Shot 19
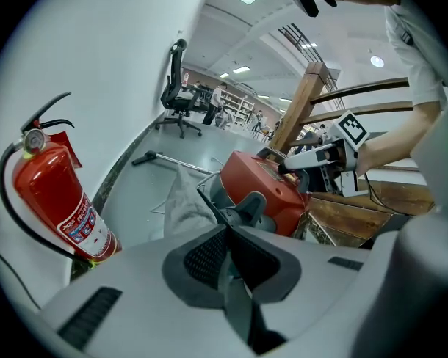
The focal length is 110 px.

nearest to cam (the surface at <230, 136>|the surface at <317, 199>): The surface at <317, 199>
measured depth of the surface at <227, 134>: 2338 millimetres
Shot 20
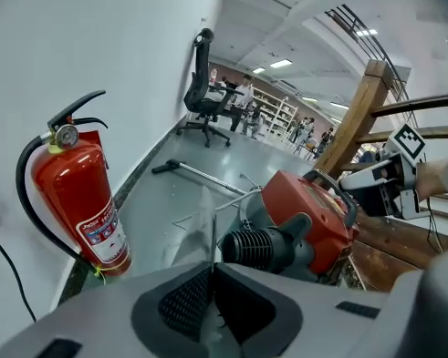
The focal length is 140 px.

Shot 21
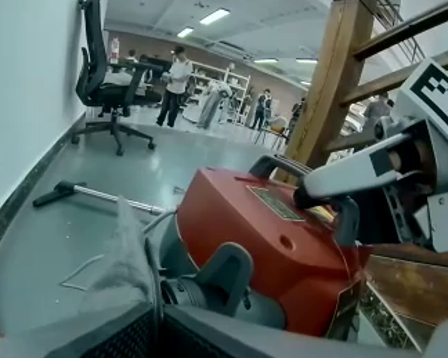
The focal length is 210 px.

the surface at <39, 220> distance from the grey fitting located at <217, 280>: 734 millimetres
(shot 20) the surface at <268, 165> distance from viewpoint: 1671 millimetres
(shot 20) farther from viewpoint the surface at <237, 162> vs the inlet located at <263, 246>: The surface at <237, 162>
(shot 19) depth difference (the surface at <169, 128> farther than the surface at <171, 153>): 472 millimetres
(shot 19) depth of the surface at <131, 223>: 382 millimetres
